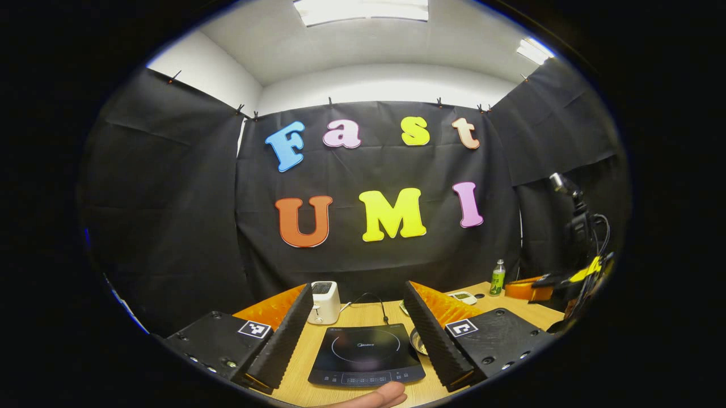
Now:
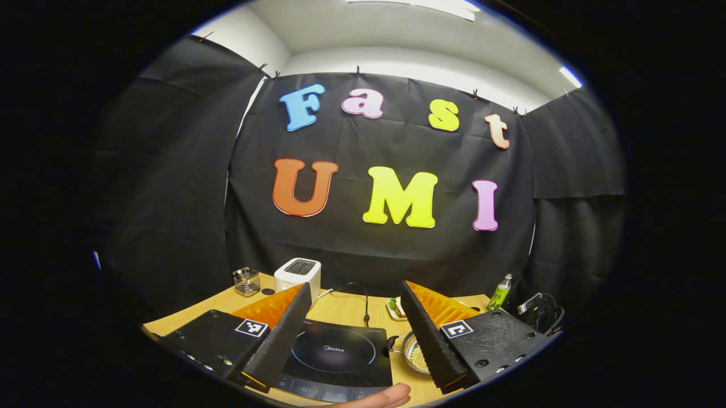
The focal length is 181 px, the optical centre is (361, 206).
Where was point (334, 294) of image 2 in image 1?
[354, 306]
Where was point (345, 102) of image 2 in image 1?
[326, 137]
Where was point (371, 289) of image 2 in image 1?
[383, 296]
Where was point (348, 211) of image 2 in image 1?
[349, 235]
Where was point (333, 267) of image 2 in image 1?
[347, 284]
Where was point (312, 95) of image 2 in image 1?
[294, 133]
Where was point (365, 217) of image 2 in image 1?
[365, 238]
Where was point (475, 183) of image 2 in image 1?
[455, 187]
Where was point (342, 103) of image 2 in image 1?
[323, 138]
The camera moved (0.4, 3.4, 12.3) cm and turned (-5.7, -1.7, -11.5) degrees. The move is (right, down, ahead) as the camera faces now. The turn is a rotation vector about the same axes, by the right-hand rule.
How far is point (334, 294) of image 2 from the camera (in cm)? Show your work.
Match in image 1: (354, 306)
Lens distortion: too large to triangulate
Estimated depth ≈ 65.1 cm
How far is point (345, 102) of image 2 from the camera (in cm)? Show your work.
Match in image 1: (326, 137)
Lens distortion: too large to triangulate
Estimated depth ≈ 83.4 cm
